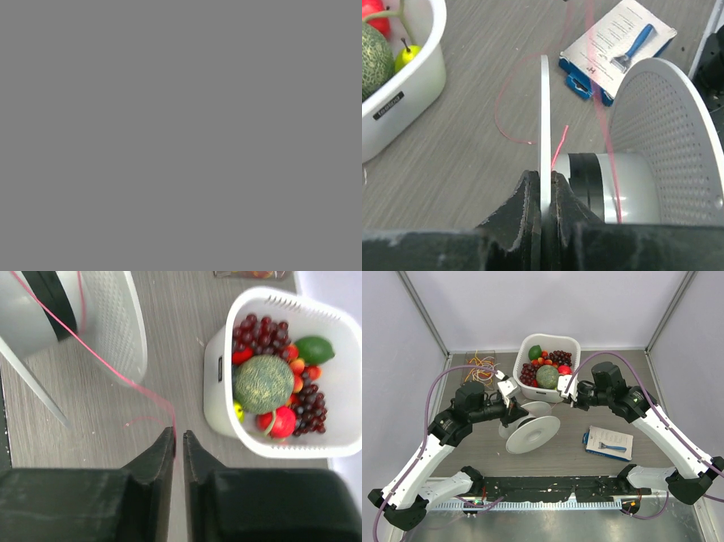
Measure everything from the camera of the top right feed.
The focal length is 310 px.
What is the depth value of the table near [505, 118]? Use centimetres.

Its depth is about 49 cm.

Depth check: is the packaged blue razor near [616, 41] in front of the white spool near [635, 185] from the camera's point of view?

No.

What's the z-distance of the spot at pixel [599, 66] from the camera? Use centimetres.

Maybe 50 cm.

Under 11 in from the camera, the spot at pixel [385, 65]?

No.

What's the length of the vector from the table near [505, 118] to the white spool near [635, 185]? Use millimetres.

Looks like 345 mm.

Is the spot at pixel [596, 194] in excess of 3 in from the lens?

Yes.

